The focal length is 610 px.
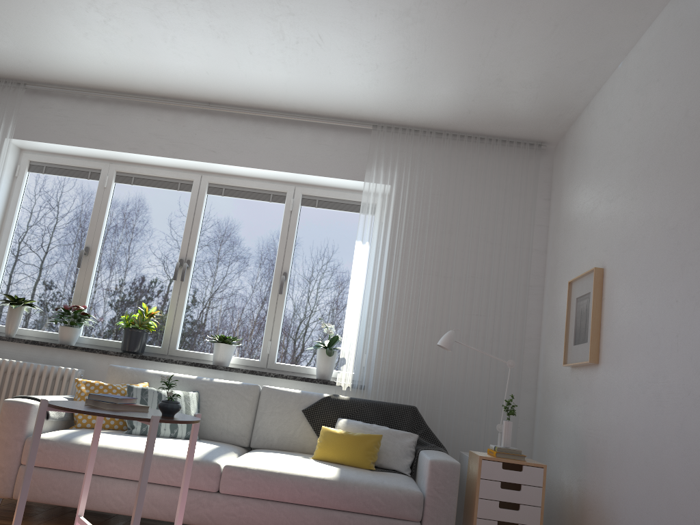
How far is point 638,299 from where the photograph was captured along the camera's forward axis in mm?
2837

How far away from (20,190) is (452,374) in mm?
3690

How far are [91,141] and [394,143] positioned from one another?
2342mm

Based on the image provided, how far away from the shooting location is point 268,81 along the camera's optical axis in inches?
166

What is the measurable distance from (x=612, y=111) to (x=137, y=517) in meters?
3.21

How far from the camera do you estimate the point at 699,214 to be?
2.39m

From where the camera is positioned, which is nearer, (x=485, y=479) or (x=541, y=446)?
(x=485, y=479)

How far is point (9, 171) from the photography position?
4835 mm

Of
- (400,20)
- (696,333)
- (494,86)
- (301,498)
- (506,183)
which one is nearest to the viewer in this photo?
(696,333)

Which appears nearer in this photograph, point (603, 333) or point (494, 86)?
point (603, 333)

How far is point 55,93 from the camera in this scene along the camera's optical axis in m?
4.79

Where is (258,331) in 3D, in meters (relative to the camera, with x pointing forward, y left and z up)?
(4.65, 0.70, -0.45)

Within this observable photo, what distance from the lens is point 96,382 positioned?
374cm

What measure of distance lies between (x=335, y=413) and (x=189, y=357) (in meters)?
1.34

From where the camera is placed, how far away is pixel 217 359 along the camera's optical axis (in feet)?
14.4

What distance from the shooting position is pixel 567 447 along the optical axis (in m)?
3.52

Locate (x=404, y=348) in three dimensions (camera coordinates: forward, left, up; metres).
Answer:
(4.27, -0.38, -0.53)

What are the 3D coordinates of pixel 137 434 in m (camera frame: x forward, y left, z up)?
(3.51, 1.23, -0.93)

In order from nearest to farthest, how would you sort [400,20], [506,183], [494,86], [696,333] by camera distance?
[696,333] < [400,20] < [494,86] < [506,183]

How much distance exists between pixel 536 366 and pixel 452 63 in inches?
85.0

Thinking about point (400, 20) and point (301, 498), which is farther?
point (400, 20)

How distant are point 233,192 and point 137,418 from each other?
2844 millimetres

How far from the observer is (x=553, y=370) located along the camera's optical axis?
13.0 feet
